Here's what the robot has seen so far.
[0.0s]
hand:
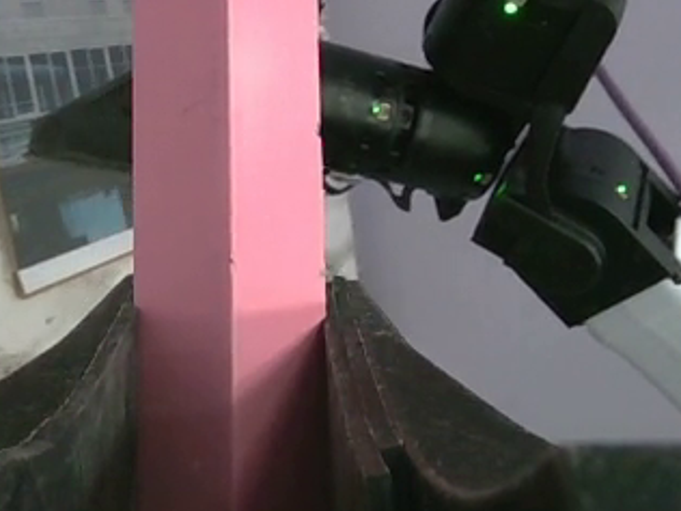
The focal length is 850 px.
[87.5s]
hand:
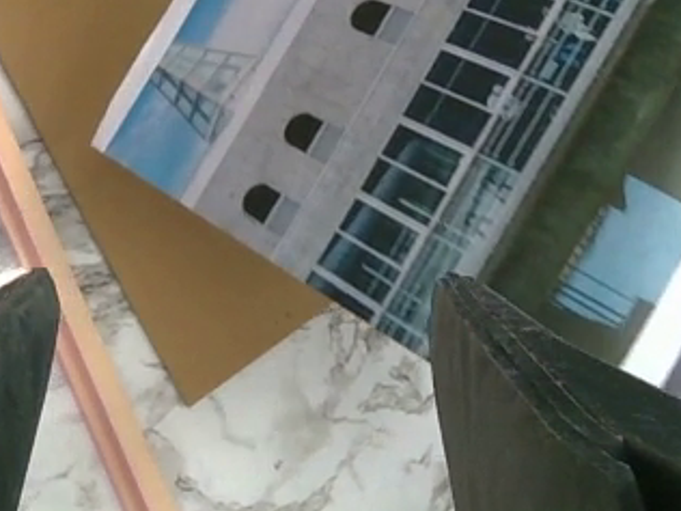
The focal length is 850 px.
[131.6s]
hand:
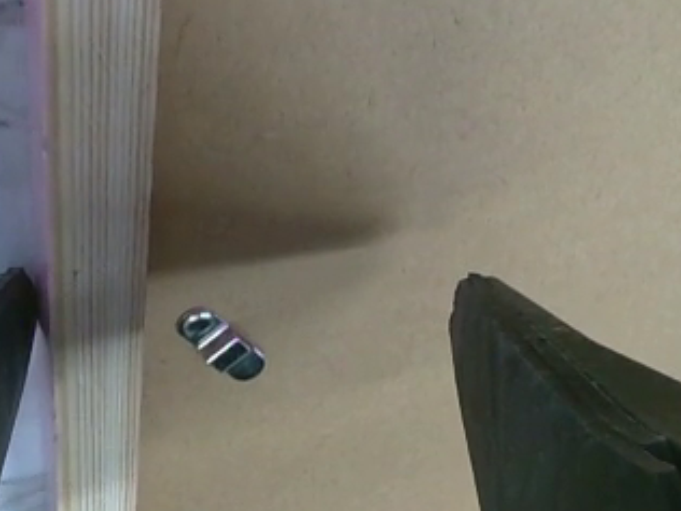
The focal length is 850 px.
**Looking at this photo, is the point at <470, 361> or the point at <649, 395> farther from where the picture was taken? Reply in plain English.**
Seen from the camera, of the point at <470, 361> and the point at <649, 395> the further one is the point at <470, 361>.

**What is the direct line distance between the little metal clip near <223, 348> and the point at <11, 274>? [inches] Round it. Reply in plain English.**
The Euclidean distance from the little metal clip near <223, 348> to the point at <11, 274> measures 2 inches.

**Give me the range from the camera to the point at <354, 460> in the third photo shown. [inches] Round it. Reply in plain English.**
In camera coordinates, the point at <354, 460> in the third photo shown has a depth of 9 inches.

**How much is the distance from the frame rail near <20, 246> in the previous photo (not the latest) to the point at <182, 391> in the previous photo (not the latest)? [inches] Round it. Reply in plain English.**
distance from the frame rail near <20, 246> in the previous photo (not the latest) to the point at <182, 391> in the previous photo (not the latest) is roughly 5 inches

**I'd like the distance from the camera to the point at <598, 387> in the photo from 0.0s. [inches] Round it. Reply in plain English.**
The photo places the point at <598, 387> in the photo from 0.0s at a depth of 33 inches.

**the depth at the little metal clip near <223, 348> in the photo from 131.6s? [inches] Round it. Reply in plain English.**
The distance between the camera and the little metal clip near <223, 348> in the photo from 131.6s comes out to 7 inches.

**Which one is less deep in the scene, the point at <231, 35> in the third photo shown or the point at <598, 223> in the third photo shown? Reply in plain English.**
Depth-wise, of the point at <231, 35> in the third photo shown and the point at <598, 223> in the third photo shown, the nearer is the point at <231, 35> in the third photo shown.

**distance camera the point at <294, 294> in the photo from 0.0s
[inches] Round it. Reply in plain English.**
The camera sees the point at <294, 294> in the photo from 0.0s at a depth of 5 inches.

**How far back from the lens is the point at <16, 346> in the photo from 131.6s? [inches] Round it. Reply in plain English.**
The point at <16, 346> in the photo from 131.6s appears at a camera distance of 5 inches.

